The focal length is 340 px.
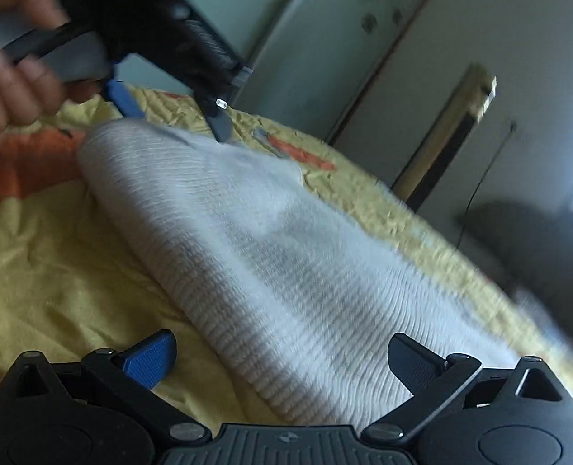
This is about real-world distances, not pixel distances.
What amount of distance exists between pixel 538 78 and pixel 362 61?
903 mm

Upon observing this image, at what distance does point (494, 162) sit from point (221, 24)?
1.29 meters

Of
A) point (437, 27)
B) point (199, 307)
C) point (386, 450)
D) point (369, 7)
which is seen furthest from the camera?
point (437, 27)

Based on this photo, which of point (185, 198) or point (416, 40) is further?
point (416, 40)

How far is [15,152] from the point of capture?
0.18 m

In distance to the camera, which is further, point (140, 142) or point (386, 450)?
point (140, 142)

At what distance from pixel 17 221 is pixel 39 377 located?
0.12 metres

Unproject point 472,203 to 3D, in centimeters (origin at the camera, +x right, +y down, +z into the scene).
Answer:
(87.1, -14.9, 140.5)

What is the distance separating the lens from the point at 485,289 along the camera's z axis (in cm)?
65.8

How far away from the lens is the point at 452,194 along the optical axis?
1.45 meters

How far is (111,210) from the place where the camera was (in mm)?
168

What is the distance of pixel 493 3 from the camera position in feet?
3.95

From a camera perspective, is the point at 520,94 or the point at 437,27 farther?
the point at 437,27

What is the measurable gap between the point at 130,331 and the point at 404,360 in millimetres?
115

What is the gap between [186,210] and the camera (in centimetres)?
18.1

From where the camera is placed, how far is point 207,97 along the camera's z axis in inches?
7.91

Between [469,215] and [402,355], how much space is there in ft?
5.06

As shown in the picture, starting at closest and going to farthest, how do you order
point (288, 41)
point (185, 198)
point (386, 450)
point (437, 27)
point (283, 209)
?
point (386, 450) < point (185, 198) < point (283, 209) < point (288, 41) < point (437, 27)

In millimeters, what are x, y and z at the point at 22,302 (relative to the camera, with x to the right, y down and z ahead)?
(-112, 28, 108)

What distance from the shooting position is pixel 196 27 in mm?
156

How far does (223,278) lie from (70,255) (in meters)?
0.08

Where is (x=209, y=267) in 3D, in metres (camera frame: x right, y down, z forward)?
(-0.036, 0.016, 0.156)

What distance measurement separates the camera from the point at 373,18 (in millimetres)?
1249
